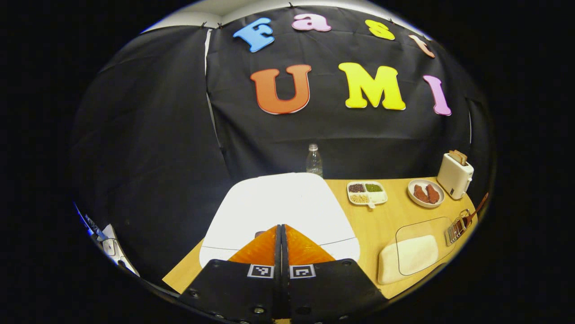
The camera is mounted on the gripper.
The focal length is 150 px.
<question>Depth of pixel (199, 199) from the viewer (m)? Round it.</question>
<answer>About 0.65 m</answer>
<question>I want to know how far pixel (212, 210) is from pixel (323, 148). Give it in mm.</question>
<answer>About 734 mm</answer>
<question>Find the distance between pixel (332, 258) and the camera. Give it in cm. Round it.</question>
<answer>About 8 cm</answer>
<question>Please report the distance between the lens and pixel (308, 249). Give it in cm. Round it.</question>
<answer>About 9 cm</answer>
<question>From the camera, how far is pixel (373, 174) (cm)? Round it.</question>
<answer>About 67 cm</answer>
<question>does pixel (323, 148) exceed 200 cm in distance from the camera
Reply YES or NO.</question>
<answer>NO</answer>
